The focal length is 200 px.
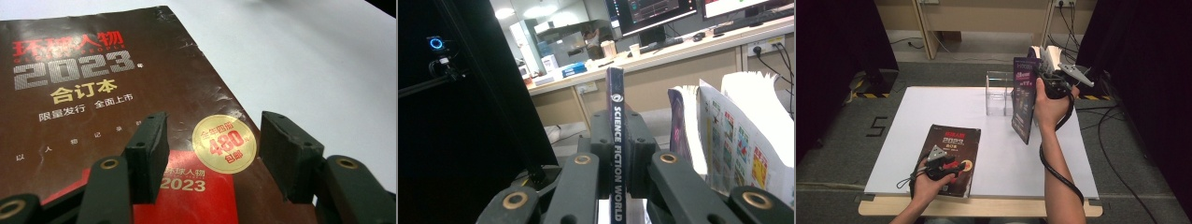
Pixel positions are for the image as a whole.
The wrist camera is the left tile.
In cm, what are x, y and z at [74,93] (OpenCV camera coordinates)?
(-8.4, -1.3, 13.7)

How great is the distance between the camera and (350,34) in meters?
0.290

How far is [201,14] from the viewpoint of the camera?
236mm

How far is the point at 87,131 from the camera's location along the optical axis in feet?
0.406

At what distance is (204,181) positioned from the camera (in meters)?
0.120

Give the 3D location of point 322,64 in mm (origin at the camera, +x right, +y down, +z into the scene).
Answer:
(140, -53, 227)

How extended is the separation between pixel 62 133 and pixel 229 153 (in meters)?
0.103

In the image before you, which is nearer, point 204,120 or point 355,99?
point 204,120

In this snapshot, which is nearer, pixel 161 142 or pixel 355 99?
pixel 161 142

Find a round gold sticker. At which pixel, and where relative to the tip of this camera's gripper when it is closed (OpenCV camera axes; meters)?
(224, 144), offset (0.008, 0.014, 0.022)

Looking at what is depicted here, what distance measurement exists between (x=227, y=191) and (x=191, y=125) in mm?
48

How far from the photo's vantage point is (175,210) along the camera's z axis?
109 millimetres

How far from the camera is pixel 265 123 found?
96 millimetres

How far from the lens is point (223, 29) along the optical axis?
22.7 centimetres

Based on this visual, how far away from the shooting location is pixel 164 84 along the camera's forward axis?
0.157 meters

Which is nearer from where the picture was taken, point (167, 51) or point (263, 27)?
point (167, 51)

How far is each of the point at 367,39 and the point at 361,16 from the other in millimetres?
82

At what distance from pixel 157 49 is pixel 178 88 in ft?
0.149
